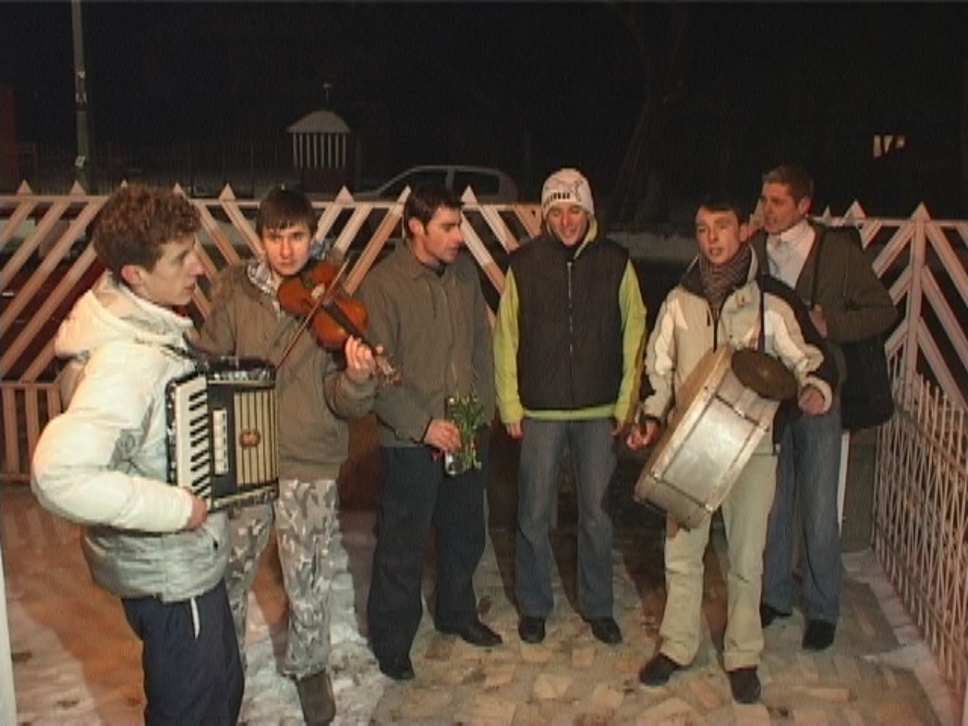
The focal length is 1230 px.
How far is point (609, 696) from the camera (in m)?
4.62
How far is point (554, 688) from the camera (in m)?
4.71
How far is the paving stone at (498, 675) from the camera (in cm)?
479.7
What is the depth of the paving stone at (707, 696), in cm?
462.5
